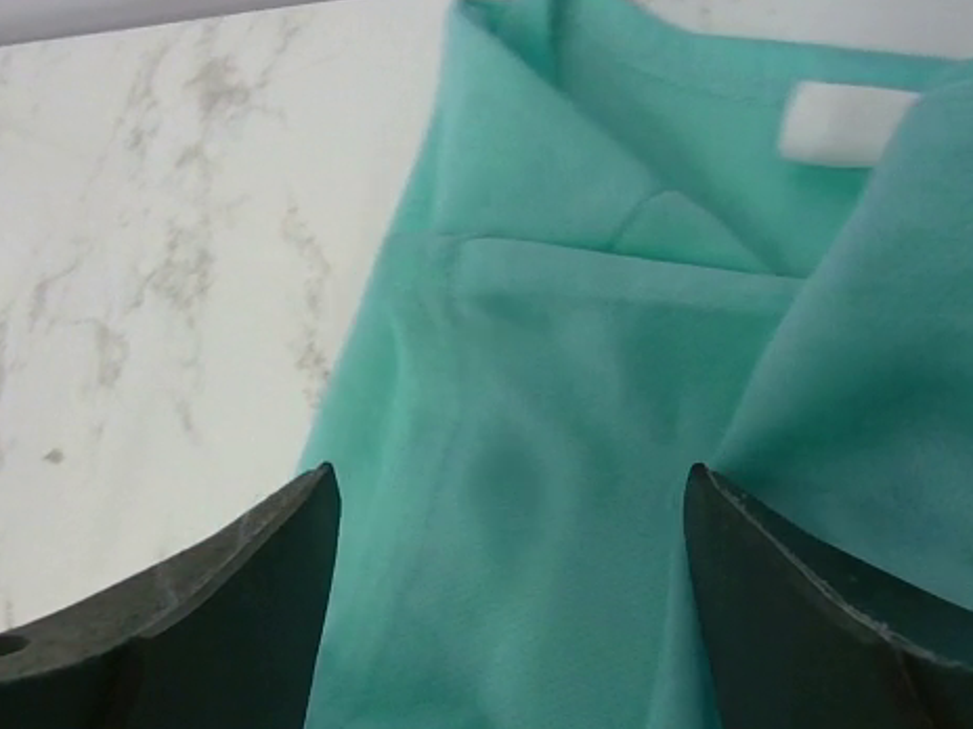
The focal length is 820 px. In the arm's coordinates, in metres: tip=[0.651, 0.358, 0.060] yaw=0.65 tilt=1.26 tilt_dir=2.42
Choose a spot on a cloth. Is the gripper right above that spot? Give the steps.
Cloth: pixel (514, 501)
Going straight down, the gripper lands at: (543, 501)
Gap right in the picture ≈ -0.007 m
Gap up in the picture ≈ 0.000 m
Picture right, in the arm's axes = (cos(yaw), sin(yaw)) = (cos(0.65), sin(0.65)) = (0.796, 0.605)
Picture up, in the arm's axes = (-sin(yaw), cos(yaw)) = (-0.605, 0.796)
Move = gap right × picture right + gap up × picture up = -0.007 × (0.796, 0.605) + 0.000 × (-0.605, 0.796) = (-0.006, -0.004) m
Target = tip + move = (0.651, 0.358) + (-0.006, -0.004) = (0.645, 0.354) m
Distance to move = √((-0.006)² + (-0.004)²) = 0.007 m
Lined up (within 0.02 m)? 0.007 < 0.02, so yes
